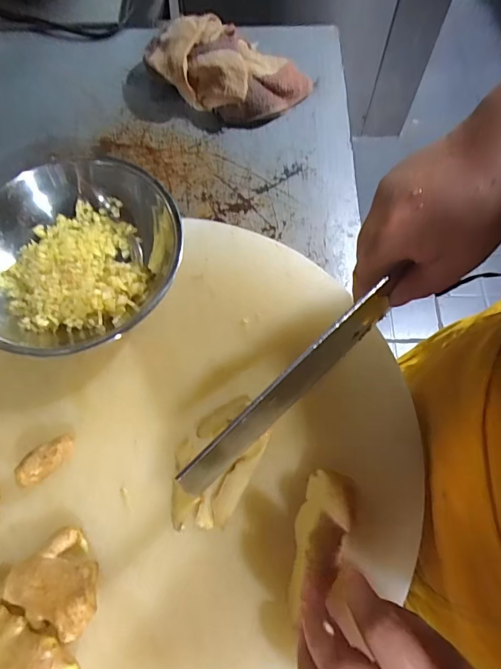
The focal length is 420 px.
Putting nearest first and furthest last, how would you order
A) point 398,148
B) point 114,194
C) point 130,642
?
point 130,642 < point 114,194 < point 398,148

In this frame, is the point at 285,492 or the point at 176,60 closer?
the point at 285,492

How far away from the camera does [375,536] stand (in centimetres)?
31.1

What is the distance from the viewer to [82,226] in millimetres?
403

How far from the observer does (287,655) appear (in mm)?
277

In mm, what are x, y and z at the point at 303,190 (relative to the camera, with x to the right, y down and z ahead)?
(60, -167, 490)

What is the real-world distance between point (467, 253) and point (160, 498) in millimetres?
262

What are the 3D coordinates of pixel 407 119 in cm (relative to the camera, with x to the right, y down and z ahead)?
(57.4, -78.7, 156.5)

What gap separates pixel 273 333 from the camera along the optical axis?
366 millimetres

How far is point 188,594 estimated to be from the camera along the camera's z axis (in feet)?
0.963

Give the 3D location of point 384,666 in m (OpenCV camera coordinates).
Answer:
(0.069, 0.171, 0.222)

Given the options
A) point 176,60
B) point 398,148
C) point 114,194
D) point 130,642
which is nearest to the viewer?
point 130,642

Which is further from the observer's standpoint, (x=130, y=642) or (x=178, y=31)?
(x=178, y=31)

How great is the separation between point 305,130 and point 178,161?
16.3cm

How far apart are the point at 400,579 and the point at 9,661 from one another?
0.828 feet

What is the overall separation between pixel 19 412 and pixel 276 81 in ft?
1.542

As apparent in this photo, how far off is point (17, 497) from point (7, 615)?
78 millimetres

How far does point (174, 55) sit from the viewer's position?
19.50 inches

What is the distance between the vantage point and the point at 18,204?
381 millimetres

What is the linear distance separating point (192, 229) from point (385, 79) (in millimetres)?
1315

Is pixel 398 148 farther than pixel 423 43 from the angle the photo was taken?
Yes

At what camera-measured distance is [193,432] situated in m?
0.331

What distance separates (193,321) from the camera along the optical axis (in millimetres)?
372
